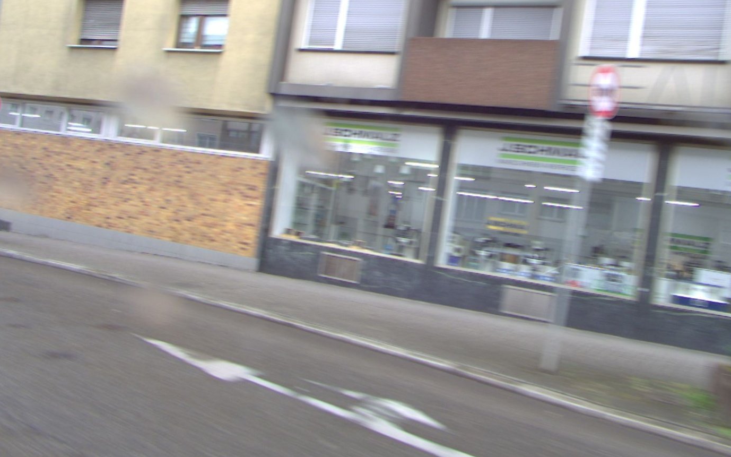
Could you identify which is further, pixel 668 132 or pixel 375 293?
pixel 375 293

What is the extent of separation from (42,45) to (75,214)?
4426 mm

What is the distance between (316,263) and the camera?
1131cm

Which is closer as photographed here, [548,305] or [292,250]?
[548,305]

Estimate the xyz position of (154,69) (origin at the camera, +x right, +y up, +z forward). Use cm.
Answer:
(-498, 364, 1304)

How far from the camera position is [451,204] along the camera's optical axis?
1035 centimetres

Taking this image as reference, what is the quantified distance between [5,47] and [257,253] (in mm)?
9694

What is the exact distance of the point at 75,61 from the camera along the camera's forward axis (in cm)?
1422

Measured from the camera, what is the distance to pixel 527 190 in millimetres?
16723

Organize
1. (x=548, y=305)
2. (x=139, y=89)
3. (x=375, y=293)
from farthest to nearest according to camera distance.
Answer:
(x=139, y=89)
(x=375, y=293)
(x=548, y=305)

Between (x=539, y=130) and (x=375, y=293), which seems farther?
(x=375, y=293)

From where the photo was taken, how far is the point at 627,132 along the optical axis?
8488 millimetres

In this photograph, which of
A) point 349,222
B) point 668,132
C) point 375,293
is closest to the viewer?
point 668,132

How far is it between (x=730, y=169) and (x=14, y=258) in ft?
42.9

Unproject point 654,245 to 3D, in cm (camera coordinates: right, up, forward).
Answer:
(494, -28, 849)

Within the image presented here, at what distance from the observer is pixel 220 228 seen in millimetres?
12466

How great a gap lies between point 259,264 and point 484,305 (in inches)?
204

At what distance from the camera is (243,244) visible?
40.0 feet

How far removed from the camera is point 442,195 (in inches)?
400

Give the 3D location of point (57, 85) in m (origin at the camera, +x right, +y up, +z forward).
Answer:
(-7.92, 3.58, 14.48)

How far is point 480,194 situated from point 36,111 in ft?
47.9

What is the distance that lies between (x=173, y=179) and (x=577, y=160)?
9336 millimetres

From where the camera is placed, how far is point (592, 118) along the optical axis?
5572 mm
